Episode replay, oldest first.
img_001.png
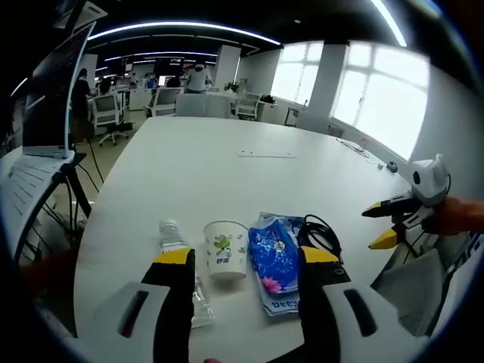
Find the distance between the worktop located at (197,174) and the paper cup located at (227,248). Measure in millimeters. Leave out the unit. 282
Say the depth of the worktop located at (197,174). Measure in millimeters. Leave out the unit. 435
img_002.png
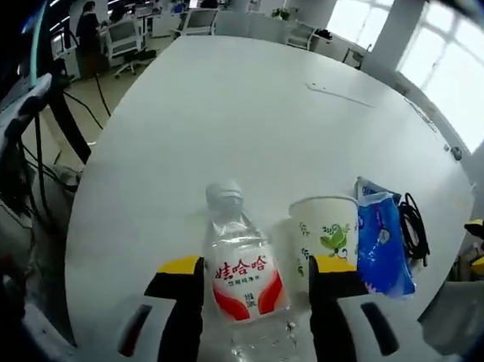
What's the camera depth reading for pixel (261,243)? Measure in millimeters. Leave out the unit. 115
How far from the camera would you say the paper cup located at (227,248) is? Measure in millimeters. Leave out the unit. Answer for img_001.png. 201
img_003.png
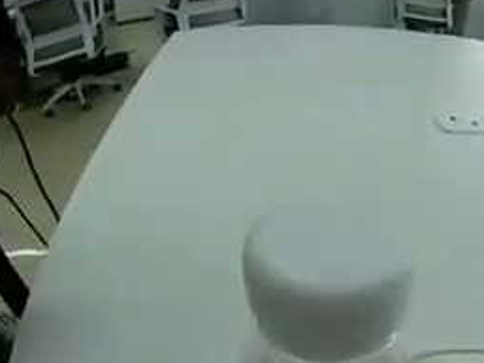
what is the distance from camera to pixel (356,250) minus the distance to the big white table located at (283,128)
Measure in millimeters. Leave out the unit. -422
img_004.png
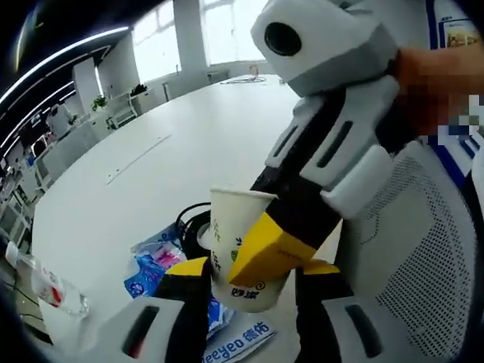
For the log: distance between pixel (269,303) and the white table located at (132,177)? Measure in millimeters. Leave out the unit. 452
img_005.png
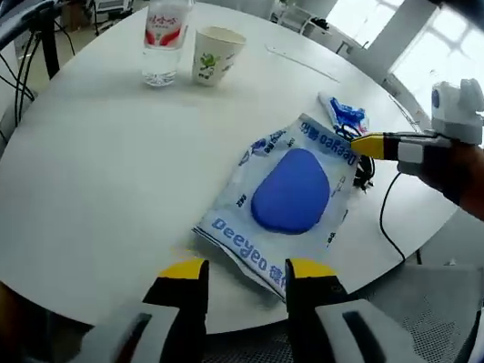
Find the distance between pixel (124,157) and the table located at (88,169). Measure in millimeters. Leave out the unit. 40
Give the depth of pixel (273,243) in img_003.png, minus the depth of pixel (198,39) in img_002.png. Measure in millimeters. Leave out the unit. -541
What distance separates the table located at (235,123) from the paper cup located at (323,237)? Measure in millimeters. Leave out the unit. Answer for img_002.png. 207
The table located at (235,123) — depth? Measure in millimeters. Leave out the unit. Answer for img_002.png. 263
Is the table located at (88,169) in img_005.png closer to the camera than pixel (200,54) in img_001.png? Yep.
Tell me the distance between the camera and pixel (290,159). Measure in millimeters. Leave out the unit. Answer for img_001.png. 665
